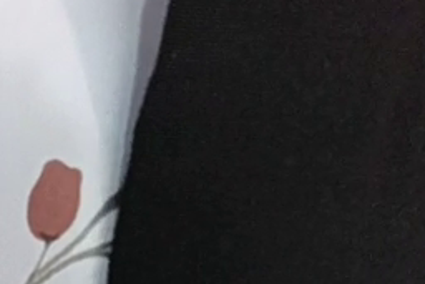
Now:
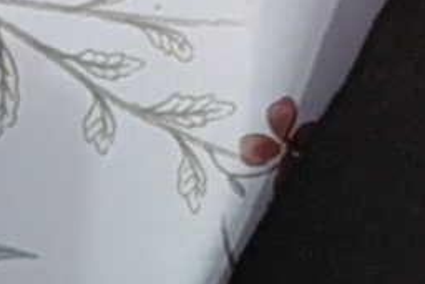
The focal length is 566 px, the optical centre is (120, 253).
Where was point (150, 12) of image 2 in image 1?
out of view
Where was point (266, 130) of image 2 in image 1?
out of view
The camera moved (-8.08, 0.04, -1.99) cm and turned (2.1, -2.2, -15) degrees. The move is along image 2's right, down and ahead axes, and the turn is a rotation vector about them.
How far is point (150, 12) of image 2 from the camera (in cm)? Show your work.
Same point in image 1: out of view, so can't triangulate
Depth by eye: about 7.2 cm
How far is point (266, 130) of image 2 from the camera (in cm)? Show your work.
Same point in image 1: out of view, so can't triangulate
Depth by eye: about 8.1 cm
